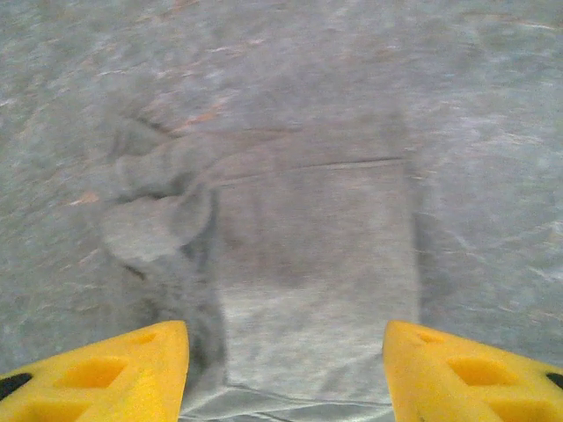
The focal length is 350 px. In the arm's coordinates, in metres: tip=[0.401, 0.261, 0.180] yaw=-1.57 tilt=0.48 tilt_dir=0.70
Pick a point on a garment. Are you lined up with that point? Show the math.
Garment: pixel (266, 237)
Spot straight below the gripper: (338, 263)
Gap right in the image ~ -0.035 m
Gap up in the image ~ 0.013 m
Image right, in the arm's axes = (cos(yaw), sin(yaw)) = (cos(-1.57), sin(-1.57)) = (0.001, -1.000)
Image up, in the arm's axes = (-sin(yaw), cos(yaw)) = (1.000, 0.001)
Move = gap right * image right + gap up * image up = -0.035 * (0.001, -1.000) + 0.013 * (1.000, 0.001) = (0.013, 0.035) m
Goal = tip + move = (0.401, 0.261) + (0.013, 0.035) = (0.414, 0.296) m
Length of the move = sqrt(0.013**2 + 0.035**2) = 0.037 m
Lined up (within 0.02 m)? 0.037 >= 0.02, so no
